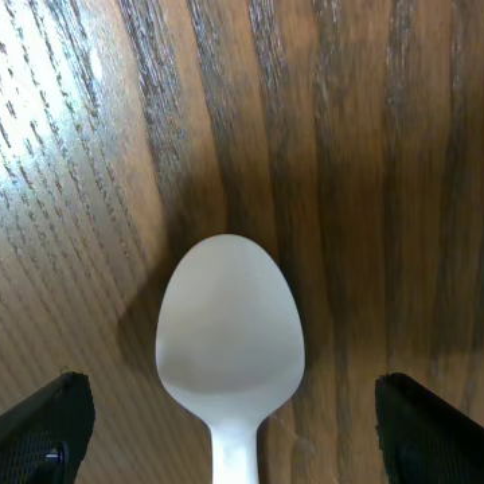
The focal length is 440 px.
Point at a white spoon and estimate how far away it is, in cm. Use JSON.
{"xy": [230, 336], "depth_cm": 9.4}
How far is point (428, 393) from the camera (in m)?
0.082
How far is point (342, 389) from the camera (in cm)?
11.5
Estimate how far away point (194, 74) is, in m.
0.077
